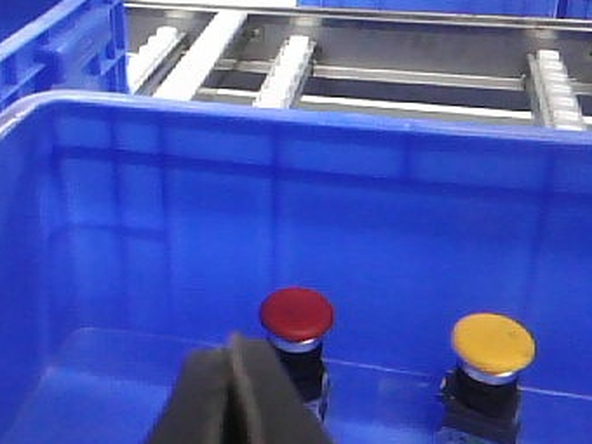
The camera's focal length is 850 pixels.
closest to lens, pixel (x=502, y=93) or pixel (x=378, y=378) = pixel (x=378, y=378)
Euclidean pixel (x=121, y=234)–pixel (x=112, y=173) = 39 millimeters
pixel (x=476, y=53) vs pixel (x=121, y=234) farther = pixel (x=476, y=53)
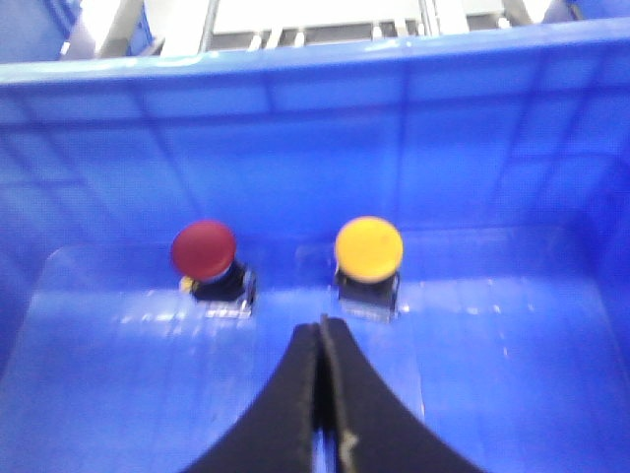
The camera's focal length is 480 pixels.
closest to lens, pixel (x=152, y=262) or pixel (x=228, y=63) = pixel (x=228, y=63)
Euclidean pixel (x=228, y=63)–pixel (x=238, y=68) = 6 millimeters
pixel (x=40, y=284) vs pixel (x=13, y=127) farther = pixel (x=40, y=284)
